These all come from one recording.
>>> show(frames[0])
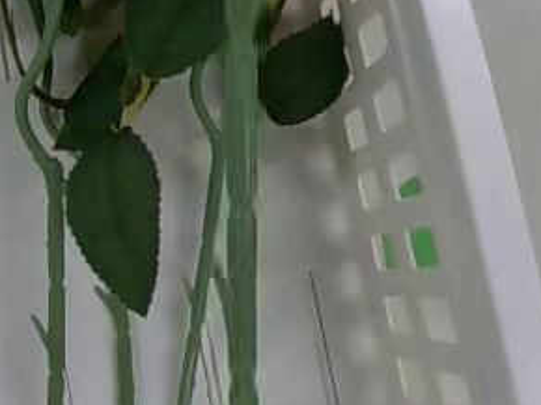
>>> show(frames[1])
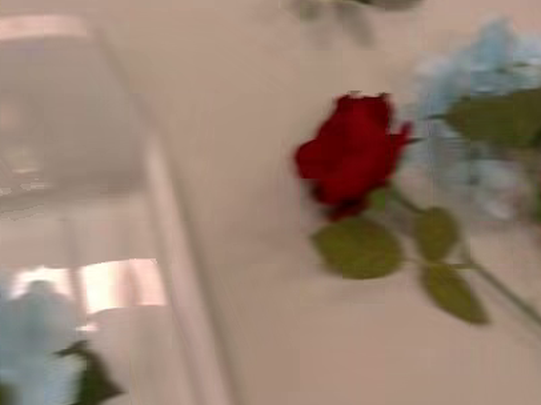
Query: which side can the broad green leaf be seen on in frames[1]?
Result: right
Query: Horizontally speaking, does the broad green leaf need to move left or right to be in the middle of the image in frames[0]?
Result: right
